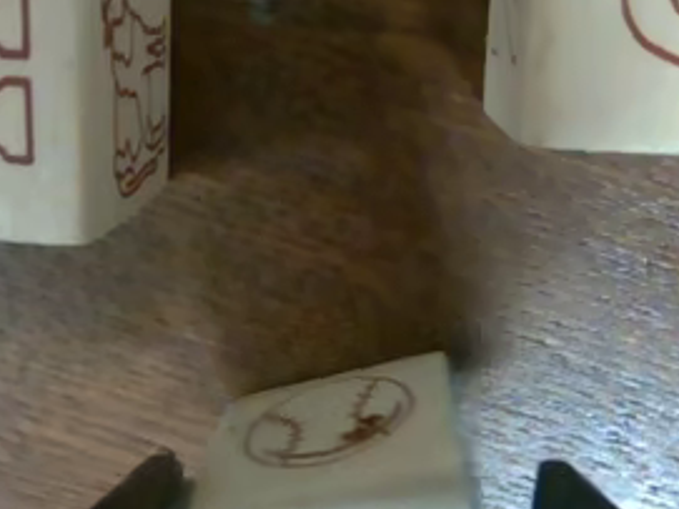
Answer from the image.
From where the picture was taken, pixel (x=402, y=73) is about 10 centimeters away.
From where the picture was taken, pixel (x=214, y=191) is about 11 centimeters away.
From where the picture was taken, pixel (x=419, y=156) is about 11 centimeters away.
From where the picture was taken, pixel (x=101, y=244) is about 11 centimeters away.
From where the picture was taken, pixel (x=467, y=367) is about 11 centimeters away.
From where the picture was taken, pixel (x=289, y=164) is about 11 centimeters away.
